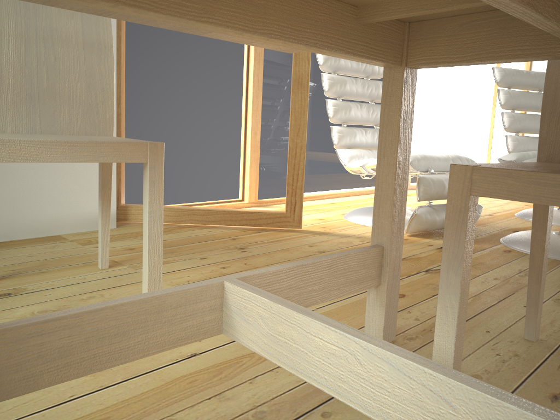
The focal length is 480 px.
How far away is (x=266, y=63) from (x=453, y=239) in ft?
5.24

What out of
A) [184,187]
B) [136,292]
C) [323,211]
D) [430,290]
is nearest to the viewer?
[136,292]

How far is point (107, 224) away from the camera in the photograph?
157 cm

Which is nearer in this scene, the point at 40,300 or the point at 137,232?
the point at 40,300

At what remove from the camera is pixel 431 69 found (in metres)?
4.43

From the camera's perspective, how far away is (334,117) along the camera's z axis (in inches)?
109

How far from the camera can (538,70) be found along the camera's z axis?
6.14m

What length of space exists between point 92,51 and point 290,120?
1.02 m

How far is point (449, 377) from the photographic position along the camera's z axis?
1.67ft

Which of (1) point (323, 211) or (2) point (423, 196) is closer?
(2) point (423, 196)

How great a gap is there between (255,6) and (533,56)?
494 millimetres

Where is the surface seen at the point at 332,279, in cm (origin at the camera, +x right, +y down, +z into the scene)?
(11, 17, 99)

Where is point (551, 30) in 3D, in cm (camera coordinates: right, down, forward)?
(36, -22, 64)

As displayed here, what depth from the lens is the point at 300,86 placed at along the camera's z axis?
2.24 metres

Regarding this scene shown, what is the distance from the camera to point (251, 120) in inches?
89.5

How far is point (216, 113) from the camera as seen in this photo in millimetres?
2265

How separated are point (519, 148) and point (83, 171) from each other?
8.54 feet

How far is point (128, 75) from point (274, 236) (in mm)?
1004

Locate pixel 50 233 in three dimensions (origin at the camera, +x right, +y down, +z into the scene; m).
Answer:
(-0.96, 0.16, 2.02)

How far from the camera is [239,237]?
7.06 ft

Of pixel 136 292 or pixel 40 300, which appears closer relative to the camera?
pixel 40 300

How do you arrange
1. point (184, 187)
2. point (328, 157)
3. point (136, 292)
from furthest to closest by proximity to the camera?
point (328, 157) > point (184, 187) > point (136, 292)

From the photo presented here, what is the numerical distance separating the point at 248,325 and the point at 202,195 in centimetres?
161
